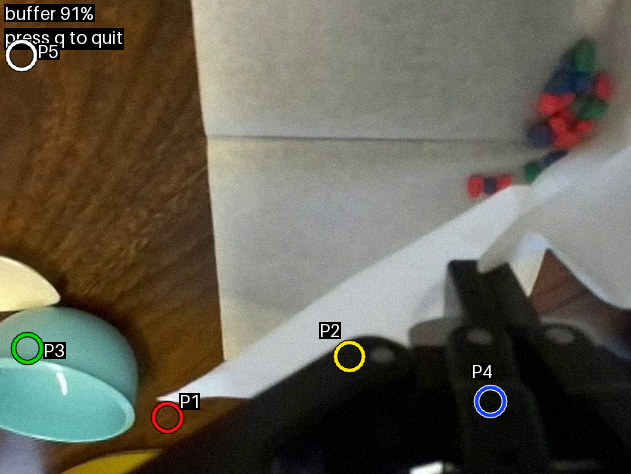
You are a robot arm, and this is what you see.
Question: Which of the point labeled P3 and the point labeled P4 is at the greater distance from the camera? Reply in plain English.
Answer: The point labeled P3 is farther.

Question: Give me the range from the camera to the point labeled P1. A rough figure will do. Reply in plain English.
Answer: That's 33 cm.

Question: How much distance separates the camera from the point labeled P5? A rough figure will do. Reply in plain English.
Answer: The camera is 20 cm from the point labeled P5.

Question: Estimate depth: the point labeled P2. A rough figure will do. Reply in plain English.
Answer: Depth: 12 cm.

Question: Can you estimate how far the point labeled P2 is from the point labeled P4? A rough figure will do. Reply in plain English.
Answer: Looks like 3 cm.

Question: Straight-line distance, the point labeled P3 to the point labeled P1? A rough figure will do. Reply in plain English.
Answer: The distance is about 10 cm.

